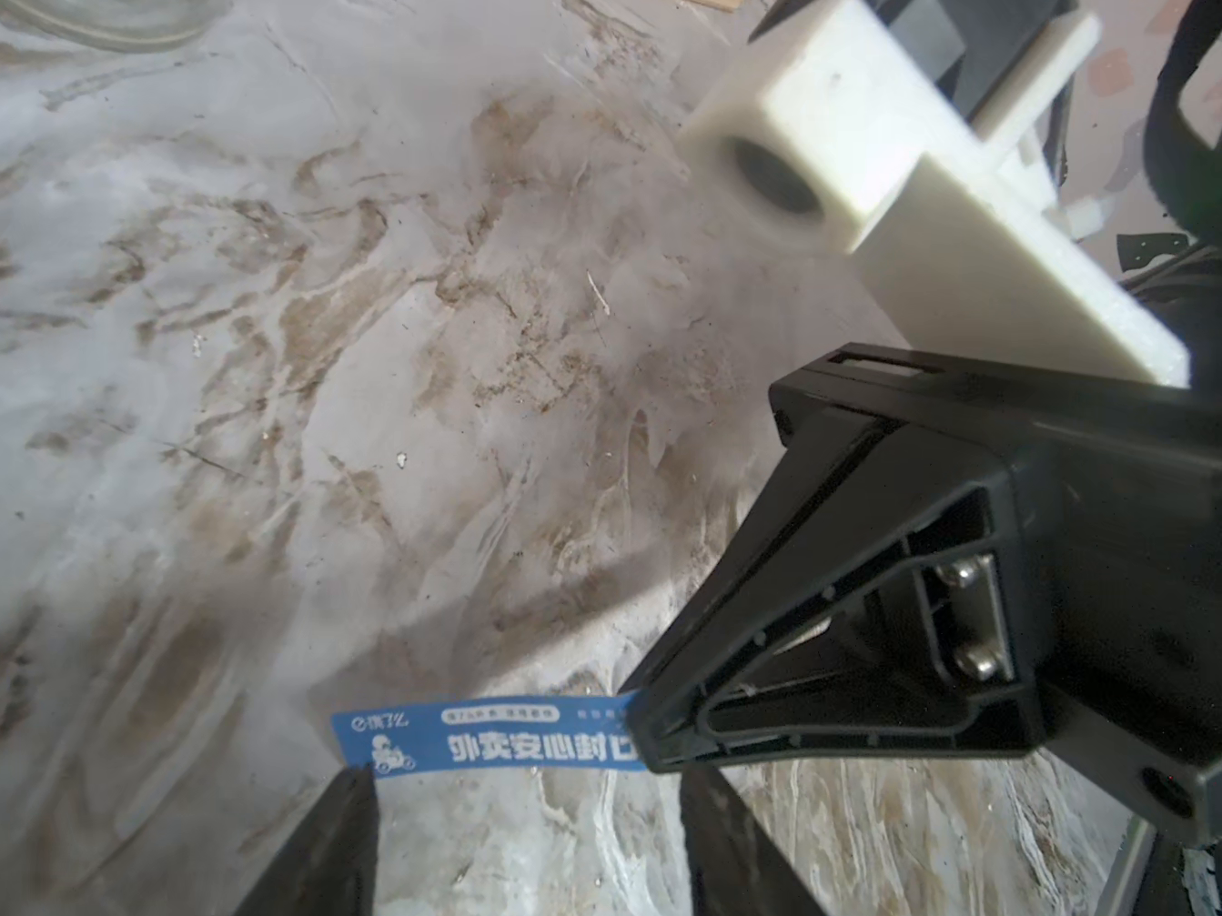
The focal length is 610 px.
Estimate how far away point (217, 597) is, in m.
0.140
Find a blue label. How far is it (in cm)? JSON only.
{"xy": [499, 732], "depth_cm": 12.6}
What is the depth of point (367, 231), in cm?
19.5
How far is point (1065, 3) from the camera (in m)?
0.097
